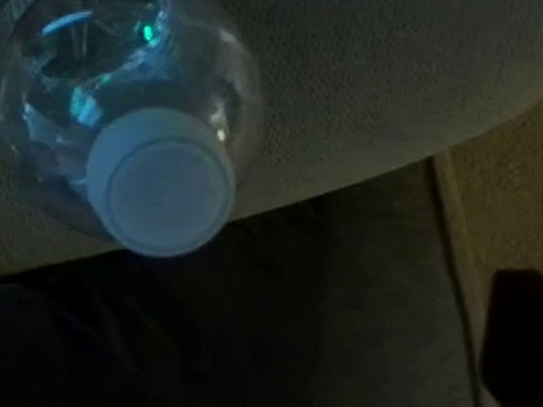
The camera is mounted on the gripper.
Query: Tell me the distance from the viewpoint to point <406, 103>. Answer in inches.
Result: Point <406, 103> sits about 17.4 in away.
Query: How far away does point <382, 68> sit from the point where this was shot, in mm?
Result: Approximately 421 mm.
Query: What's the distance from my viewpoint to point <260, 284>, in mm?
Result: It's 606 mm away.
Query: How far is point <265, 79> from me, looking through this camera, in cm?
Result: 40.5 cm.
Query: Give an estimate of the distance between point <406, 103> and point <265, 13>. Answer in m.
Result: Just about 0.090 m.
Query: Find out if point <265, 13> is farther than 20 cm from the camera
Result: Yes.
